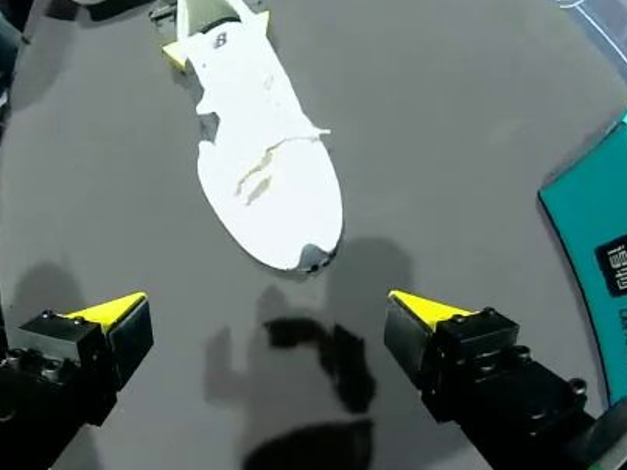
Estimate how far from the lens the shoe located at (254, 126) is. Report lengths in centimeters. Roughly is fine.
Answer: About 22 cm from the camera.
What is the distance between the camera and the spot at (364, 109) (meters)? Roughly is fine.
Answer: Around 0.31 m.
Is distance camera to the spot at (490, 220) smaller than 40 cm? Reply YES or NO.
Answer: YES
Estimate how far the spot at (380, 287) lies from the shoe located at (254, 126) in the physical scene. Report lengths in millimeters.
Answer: Roughly 164 mm in a straight line.
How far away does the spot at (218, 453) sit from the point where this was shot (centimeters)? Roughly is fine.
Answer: It's roughly 24 cm from the lens.
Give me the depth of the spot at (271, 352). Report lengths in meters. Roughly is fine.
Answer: The camera is 0.26 m from the spot at (271, 352).
